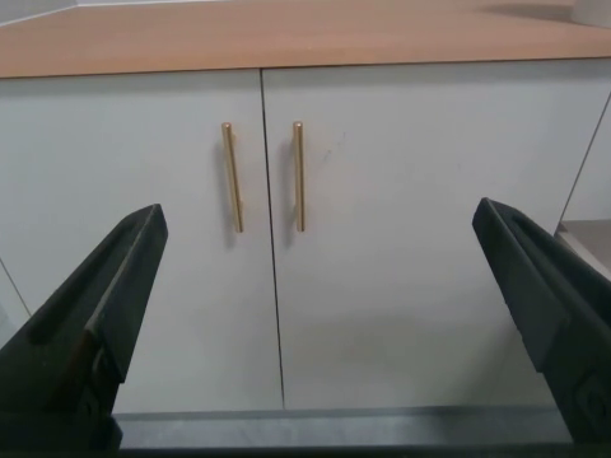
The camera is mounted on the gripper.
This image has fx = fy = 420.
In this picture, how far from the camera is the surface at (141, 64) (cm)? around 41.1 cm
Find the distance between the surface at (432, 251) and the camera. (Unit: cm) around 57.3 cm
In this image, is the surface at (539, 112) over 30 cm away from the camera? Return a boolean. true
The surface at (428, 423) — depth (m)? around 0.871 m
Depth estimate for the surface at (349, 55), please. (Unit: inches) around 16.4 in
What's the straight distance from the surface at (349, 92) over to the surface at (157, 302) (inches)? around 15.7 in
